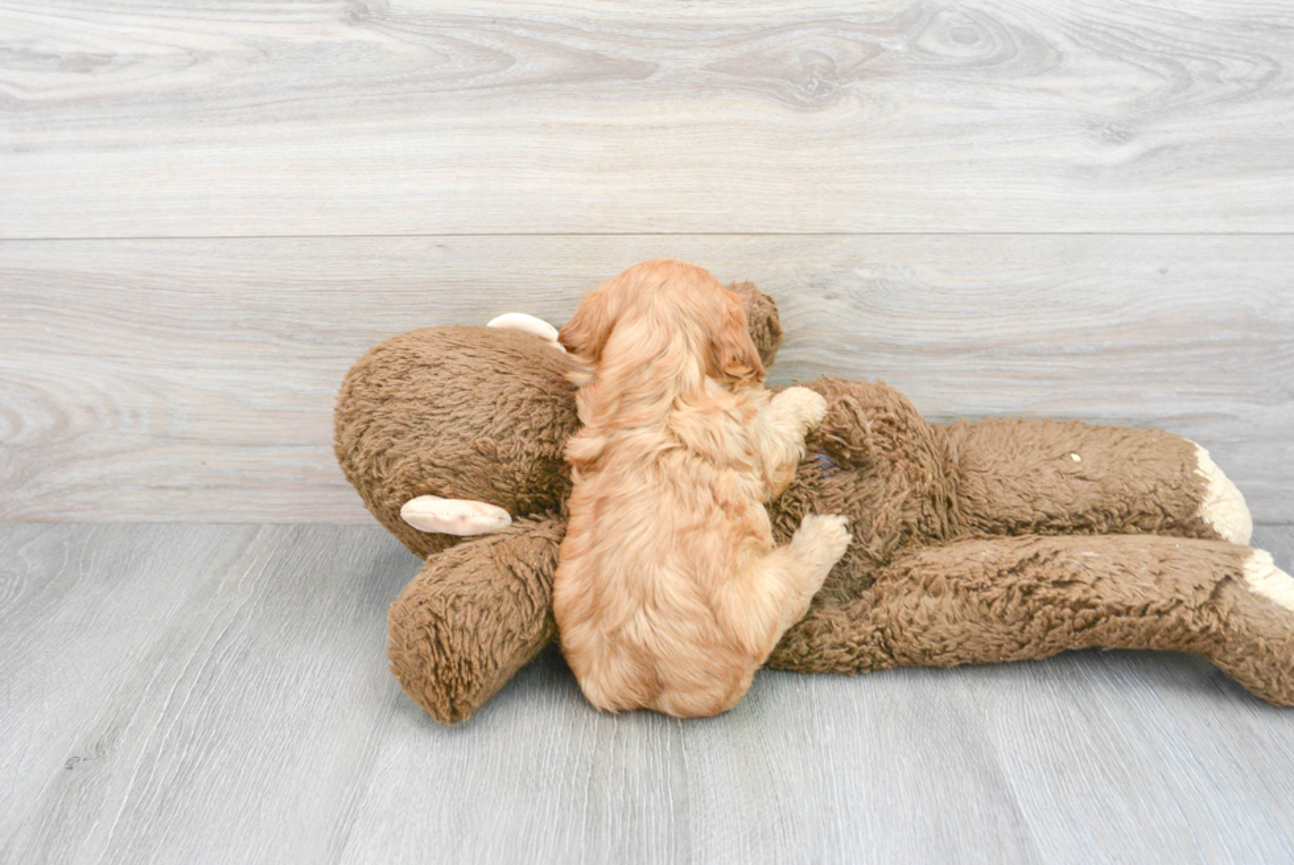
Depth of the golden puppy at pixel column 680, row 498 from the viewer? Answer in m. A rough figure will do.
About 0.64 meters.
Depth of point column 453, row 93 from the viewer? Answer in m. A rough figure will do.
About 0.76 meters.
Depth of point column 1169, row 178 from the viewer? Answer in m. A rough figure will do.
About 0.76 meters.
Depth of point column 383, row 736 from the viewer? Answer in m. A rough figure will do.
About 0.65 meters.
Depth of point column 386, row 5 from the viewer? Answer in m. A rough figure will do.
About 0.75 meters.
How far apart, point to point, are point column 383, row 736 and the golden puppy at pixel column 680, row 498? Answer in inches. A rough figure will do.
About 8 inches.
